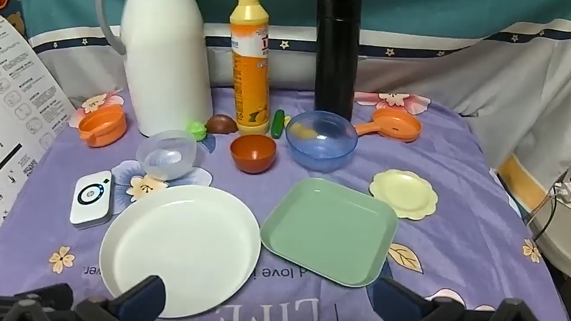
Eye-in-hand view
Q1. 14 cm: is the blue bowl located at (322, 140) wider than that? Return JSON.
A1. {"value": false}

Q2. Please tell me the depth of the brown-orange bowl located at (252, 152) as seen from the camera. (Unit: cm) A rough figure will do. Return JSON.
A2. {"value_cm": 47}

Q3. Which is nearer to the camera, would you say: the blue bowl located at (322, 140) or the large white round plate located at (194, 236)? Return JSON.
A3. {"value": "large white round plate"}

